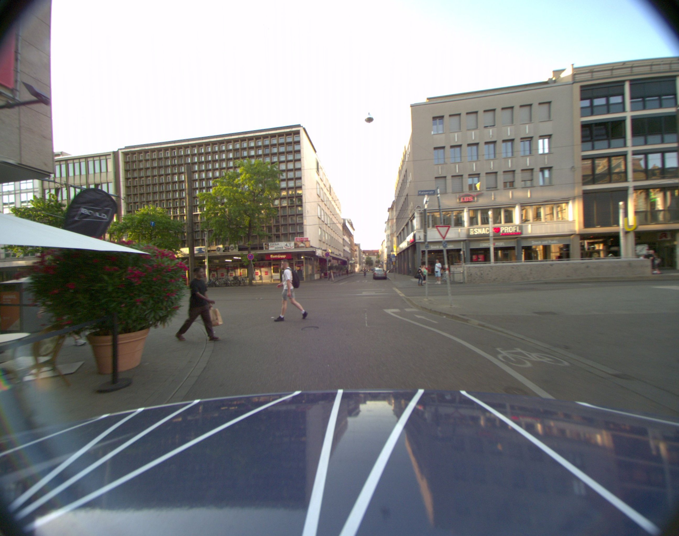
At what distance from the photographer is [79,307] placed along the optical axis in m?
3.13

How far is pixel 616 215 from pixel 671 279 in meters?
11.4

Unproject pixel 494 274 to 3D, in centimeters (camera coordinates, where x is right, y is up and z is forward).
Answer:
(1142, -25, 1769)

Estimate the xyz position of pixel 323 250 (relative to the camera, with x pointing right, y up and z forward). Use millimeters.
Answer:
(-2452, 2817, 33847)

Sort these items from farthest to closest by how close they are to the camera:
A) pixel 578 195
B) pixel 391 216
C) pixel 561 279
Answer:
1. pixel 391 216
2. pixel 578 195
3. pixel 561 279

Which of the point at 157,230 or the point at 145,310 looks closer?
the point at 145,310

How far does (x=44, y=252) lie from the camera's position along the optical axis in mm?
2377

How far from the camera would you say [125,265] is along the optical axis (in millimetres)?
3438

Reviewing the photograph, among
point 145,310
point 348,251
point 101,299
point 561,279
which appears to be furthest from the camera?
point 348,251

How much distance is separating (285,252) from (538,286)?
2223 centimetres

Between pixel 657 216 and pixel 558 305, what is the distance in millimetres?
27724

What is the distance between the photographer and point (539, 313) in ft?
23.1

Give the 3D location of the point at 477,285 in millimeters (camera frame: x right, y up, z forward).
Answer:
(9955, -1064, 17418)

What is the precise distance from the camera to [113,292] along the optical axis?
3342 millimetres

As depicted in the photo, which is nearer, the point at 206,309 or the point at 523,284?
the point at 206,309

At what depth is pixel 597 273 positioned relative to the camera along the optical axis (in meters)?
16.7

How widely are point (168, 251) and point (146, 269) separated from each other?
25318 mm

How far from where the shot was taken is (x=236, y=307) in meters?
11.4

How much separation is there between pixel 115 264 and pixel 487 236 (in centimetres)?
2812

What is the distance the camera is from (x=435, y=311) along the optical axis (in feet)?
25.4

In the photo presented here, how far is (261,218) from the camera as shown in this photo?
24.7 m

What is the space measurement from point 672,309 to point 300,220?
26.3 m

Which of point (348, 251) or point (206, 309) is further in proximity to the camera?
point (348, 251)
